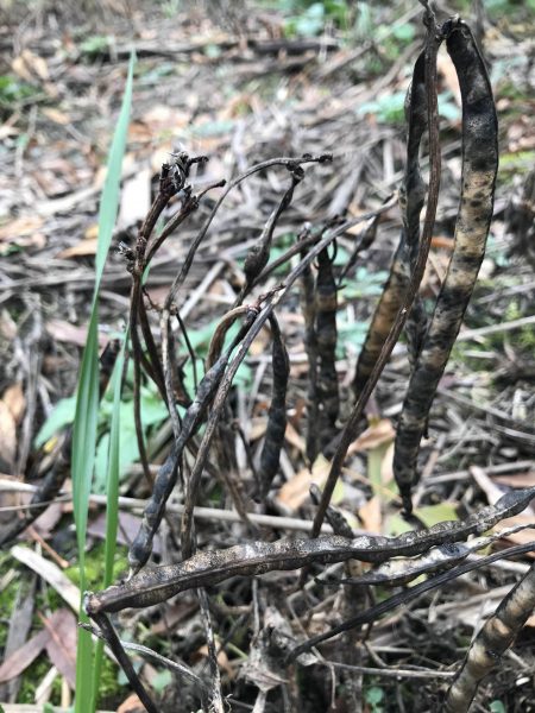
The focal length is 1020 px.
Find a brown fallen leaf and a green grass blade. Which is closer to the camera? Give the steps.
Brown fallen leaf: pixel (62, 643), depth: about 37.2 cm
Green grass blade: pixel (111, 506), depth: about 27.9 cm
Depths: 27.9 < 37.2
Closer to the camera: green grass blade
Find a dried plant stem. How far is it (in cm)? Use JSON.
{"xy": [415, 276], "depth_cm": 25.9}
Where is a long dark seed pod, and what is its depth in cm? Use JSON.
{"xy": [461, 256], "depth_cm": 27.2}
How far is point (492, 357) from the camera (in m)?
0.462
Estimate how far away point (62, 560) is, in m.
0.403
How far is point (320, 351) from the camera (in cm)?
34.1
